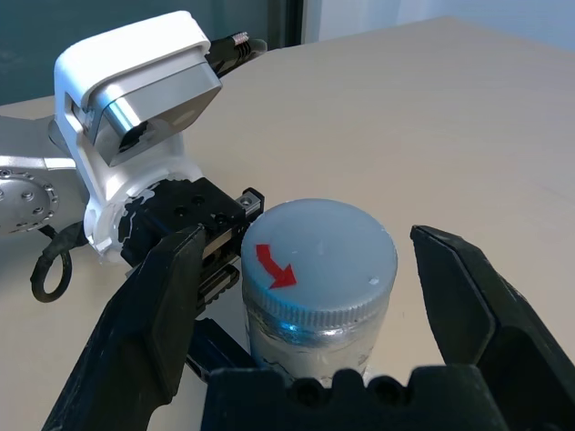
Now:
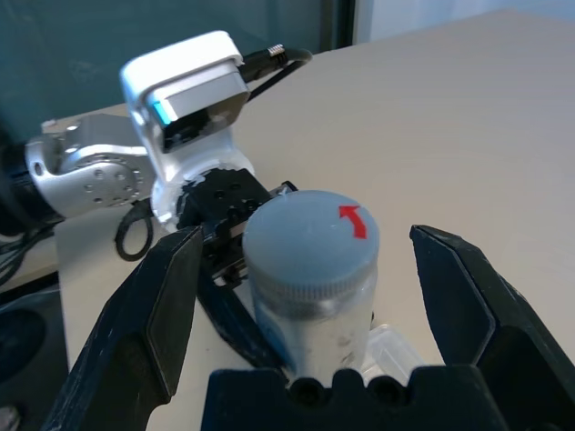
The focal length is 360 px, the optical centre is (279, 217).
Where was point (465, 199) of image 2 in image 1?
[430, 203]
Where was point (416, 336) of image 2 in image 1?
[395, 356]
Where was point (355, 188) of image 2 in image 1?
[318, 193]
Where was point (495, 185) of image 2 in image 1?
[457, 188]
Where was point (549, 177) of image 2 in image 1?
[505, 179]
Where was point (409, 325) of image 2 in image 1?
[387, 344]
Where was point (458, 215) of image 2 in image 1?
[425, 220]
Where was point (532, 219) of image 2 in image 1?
[495, 222]
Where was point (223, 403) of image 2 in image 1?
on the gripper
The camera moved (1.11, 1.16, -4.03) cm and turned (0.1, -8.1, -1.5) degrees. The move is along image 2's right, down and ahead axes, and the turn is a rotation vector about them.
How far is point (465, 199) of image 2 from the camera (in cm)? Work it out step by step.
Same point in image 1: (430, 203)
Lens distortion: small
With the camera's turn undone = (430, 203) rotated by (-0.1, 8.1, 1.5) degrees = (494, 208)
Disparity in x = 494 - 465 = 29 px
Pixels from centre = 494 - 279 = 215 px
Depth = (focal length · move right - pixels from centre · move ahead) / disparity = (360 · 1.11 - 215 · (-4.03)) / 29 = (399.6 - (-866.45)) / 29 = 1266.05 / 29 = 43.7 cm
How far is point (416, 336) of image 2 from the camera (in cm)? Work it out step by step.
Same point in image 1: (395, 356)
Lens distortion: small
With the camera's turn undone = (395, 356) rotated by (-0.1, 8.1, 1.5) degrees = (450, 369)
Disparity in x = 450 - 416 = 34 px
Pixels from centre = 450 - 279 = 171 px
Depth = (focal length · move right - pixels from centre · move ahead) / disparity = (360 · 1.11 - 171 · (-4.03)) / 34 = (399.6 - (-689.13)) / 34 = 1088.73 / 34 = 32.0 cm
